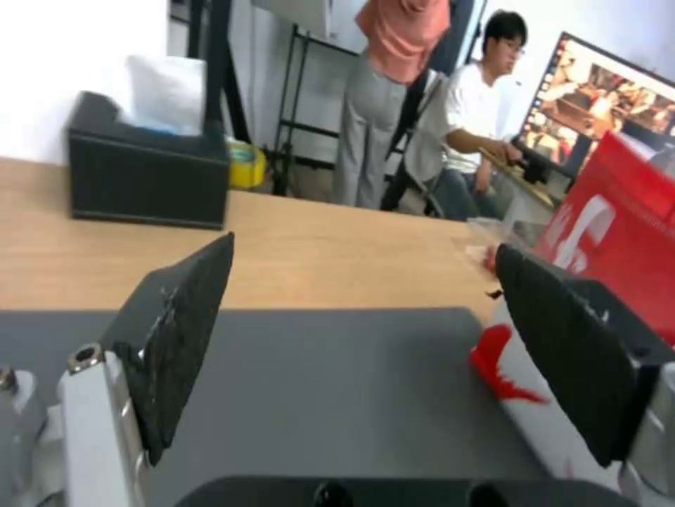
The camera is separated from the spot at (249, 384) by 14.6 in.
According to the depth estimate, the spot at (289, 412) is 14.3 in from the camera.
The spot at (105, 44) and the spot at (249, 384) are 17.0 in apart.
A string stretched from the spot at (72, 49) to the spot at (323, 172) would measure 104.1 in.
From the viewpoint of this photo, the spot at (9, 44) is 17.9 in away.
